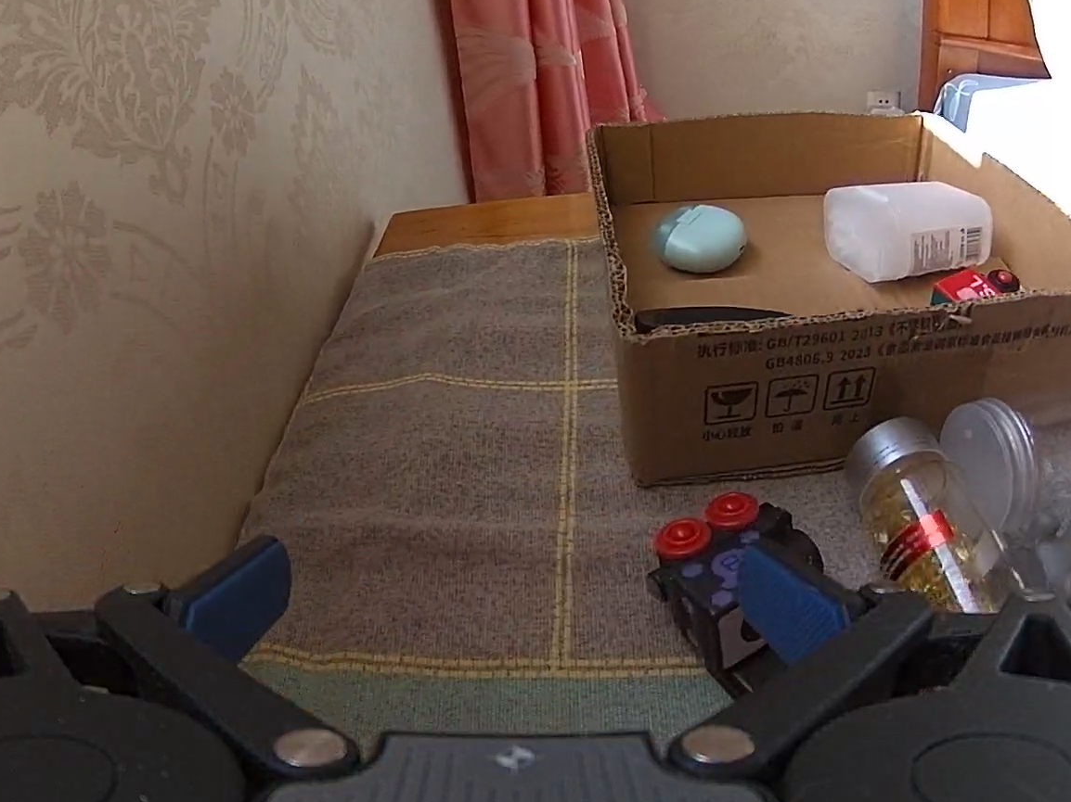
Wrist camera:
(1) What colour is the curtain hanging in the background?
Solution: Pink
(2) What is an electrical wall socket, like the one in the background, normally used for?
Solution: It is used to plug in electrical devices so they get power.
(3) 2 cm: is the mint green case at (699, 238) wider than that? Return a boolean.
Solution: true
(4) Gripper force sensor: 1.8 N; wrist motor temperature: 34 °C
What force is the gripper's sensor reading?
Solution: 1.8 N
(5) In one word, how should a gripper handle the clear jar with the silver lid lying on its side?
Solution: Gently
